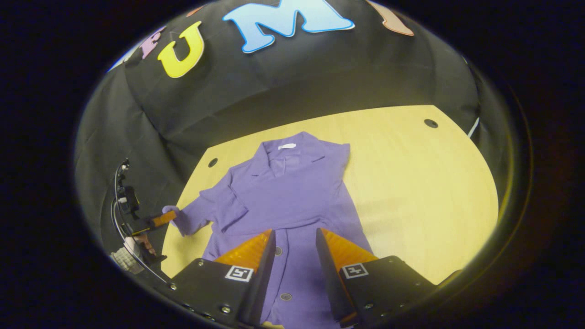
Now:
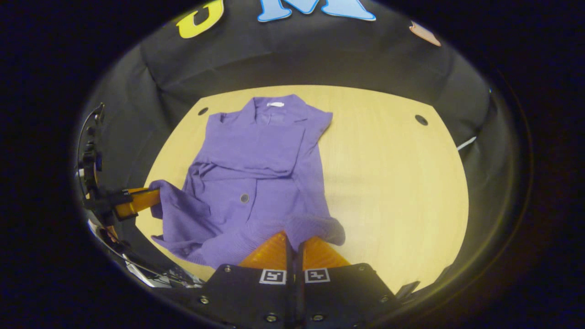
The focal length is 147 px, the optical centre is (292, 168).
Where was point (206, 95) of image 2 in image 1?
[212, 145]
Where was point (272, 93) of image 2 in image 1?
[280, 134]
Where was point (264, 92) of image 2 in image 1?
[272, 135]
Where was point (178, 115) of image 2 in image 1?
[188, 167]
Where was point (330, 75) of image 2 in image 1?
[331, 103]
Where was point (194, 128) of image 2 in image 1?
[207, 181]
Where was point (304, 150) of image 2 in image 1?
[331, 190]
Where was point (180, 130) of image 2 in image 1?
[193, 181]
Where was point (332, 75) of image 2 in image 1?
[333, 102]
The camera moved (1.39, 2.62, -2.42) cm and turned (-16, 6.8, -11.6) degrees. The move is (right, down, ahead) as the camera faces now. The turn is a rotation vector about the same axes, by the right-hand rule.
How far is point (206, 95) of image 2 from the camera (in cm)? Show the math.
Match in image 1: (212, 145)
Lens distortion: too large to triangulate
Depth by eye ~ 62.0 cm
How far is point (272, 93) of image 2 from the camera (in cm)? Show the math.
Match in image 1: (280, 134)
Lens distortion: too large to triangulate
Depth by eye ~ 51.7 cm
